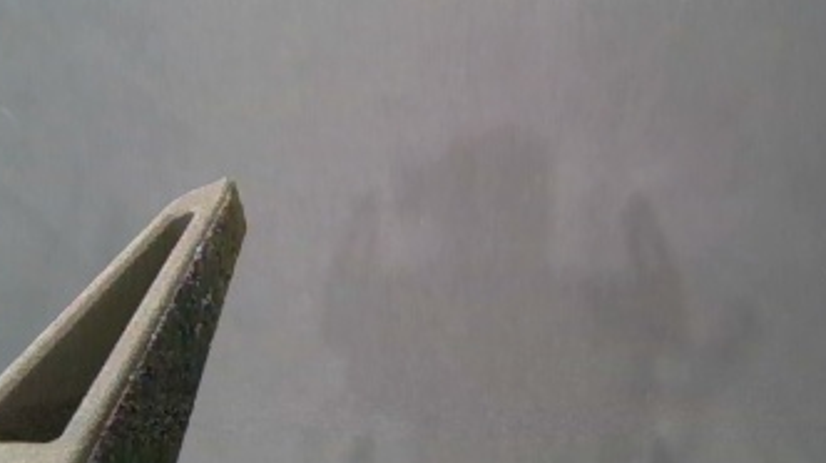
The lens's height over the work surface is 0.29 metres.
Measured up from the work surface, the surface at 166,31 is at 0.00 metres.
